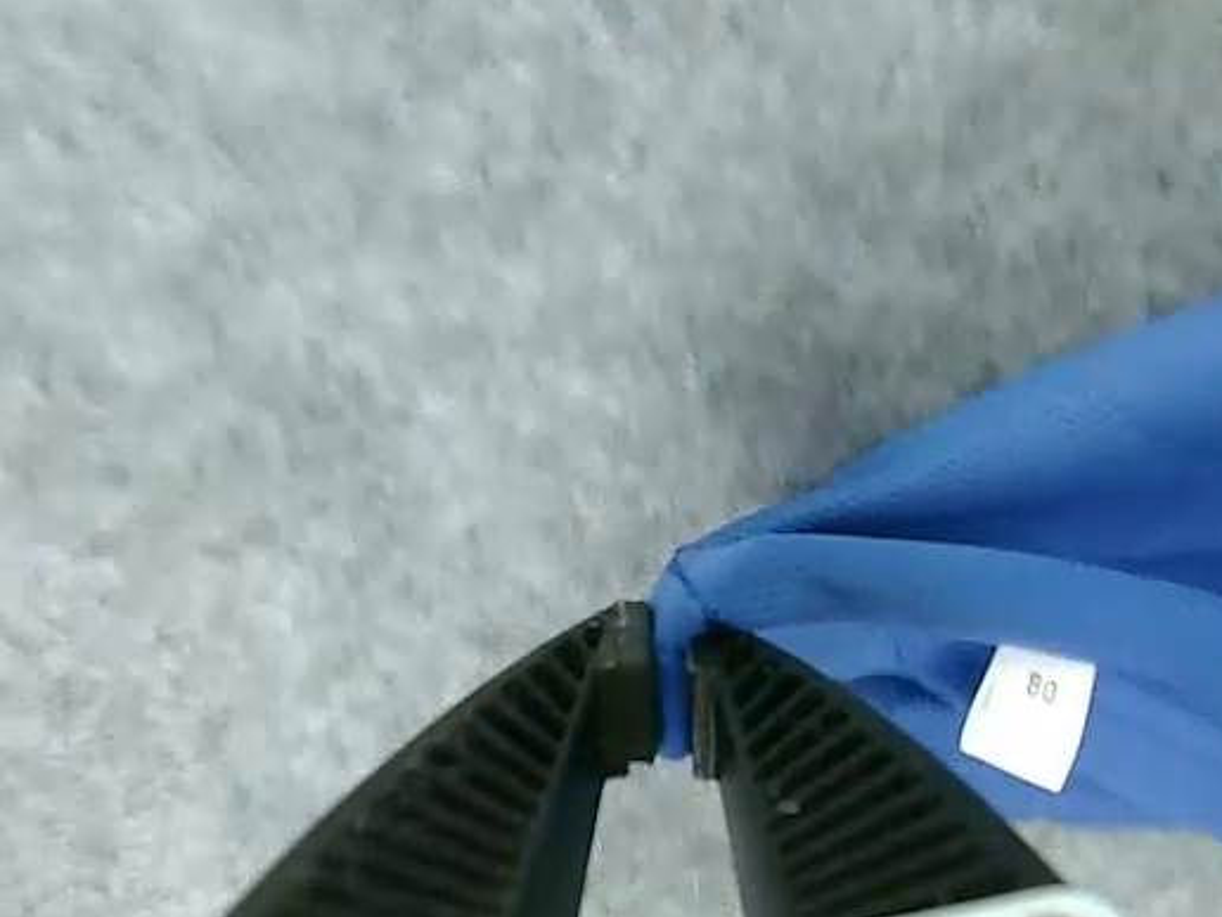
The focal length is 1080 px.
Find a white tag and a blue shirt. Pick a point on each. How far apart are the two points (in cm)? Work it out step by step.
White tag: pixel (1028, 716), depth ≈ 15.9 cm
Blue shirt: pixel (1185, 501), depth ≈ 14.7 cm
Difference across the image ≈ 3.7 cm
Depth difference = 15.9 - 14.7 = 1.2 cm
Distance = √(difference across the image² + depth difference²) = √(3.7² + 1.2²) = 3.9 cm
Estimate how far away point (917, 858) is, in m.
0.08
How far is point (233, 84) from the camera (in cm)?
12.9
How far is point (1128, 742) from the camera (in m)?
0.16
